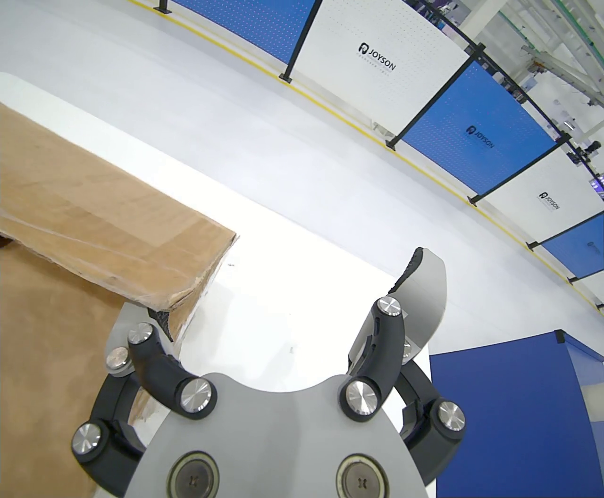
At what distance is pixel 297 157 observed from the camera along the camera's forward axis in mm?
1742

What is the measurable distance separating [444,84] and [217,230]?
2.929 meters

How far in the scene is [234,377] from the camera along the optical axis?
28.7 cm

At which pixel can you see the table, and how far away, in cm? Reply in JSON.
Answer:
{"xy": [283, 308], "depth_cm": 36.2}

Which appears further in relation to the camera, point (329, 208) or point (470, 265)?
point (470, 265)

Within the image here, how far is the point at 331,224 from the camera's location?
5.013ft

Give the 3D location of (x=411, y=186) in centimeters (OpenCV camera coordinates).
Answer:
(130.8, -60.0, 234.7)

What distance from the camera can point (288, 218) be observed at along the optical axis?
1392mm

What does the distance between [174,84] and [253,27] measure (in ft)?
3.875

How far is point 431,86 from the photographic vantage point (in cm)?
210.8

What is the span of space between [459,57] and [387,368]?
9.738 feet

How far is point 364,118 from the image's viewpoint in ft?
8.495

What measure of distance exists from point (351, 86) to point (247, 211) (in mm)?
2548

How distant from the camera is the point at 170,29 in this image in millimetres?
1944

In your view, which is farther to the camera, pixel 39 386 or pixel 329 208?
pixel 329 208

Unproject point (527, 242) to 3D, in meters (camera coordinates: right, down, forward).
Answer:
(3.693, -0.019, 3.169)

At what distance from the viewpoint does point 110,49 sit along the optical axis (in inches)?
58.63
